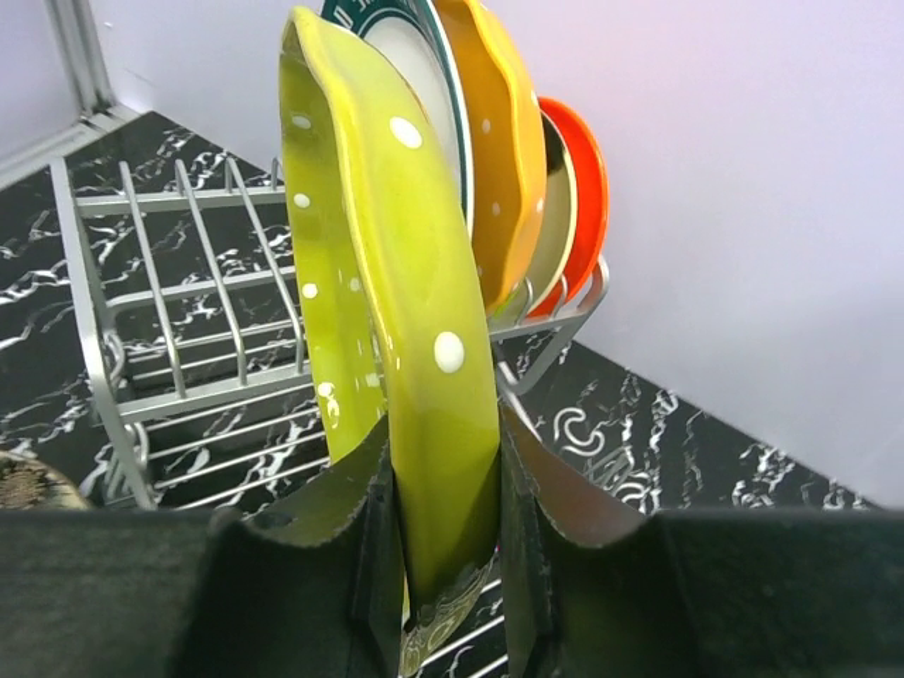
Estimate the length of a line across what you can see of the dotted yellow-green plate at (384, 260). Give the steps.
Actual size ≈ 13.2 cm
Opposite edges: (346, 31), (446, 634)
Size in the image = √((446 - 346)² + (634 - 31)²) = 611 px
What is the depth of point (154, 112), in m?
0.684
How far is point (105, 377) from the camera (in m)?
0.236
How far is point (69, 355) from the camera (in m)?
0.476
